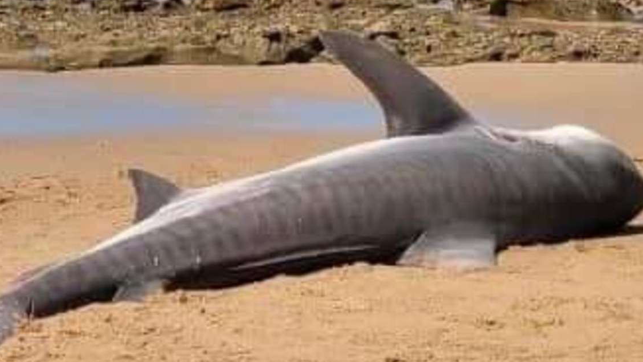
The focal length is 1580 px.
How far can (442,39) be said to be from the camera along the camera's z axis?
19644mm

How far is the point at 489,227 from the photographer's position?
744 cm

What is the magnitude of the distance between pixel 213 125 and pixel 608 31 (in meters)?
9.74

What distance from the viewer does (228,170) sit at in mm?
11117

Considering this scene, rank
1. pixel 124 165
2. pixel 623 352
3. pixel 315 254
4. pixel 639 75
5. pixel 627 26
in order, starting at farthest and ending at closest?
pixel 627 26 > pixel 639 75 > pixel 124 165 > pixel 315 254 > pixel 623 352

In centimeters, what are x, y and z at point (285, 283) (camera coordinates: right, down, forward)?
(-15, 44, 674)

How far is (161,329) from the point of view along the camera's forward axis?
5.97m

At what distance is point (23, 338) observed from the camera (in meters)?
5.91

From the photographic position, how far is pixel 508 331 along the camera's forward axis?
589 cm

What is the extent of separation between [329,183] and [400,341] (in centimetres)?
150

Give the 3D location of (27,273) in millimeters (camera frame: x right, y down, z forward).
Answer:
(-1244, 392, 6700)

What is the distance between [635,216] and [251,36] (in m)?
11.3

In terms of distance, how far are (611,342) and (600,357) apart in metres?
0.22

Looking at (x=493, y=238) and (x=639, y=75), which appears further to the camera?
(x=639, y=75)

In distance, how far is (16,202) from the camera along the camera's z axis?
9746mm

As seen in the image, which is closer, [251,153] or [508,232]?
[508,232]

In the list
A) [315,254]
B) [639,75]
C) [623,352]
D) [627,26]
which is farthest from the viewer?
[627,26]

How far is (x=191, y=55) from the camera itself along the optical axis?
58.4 ft

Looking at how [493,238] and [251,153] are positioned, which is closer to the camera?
[493,238]

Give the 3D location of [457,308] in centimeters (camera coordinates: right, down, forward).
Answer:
(54, 51, 625)

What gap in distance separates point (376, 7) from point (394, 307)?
19.3 meters

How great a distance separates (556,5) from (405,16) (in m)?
3.51

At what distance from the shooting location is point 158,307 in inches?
249
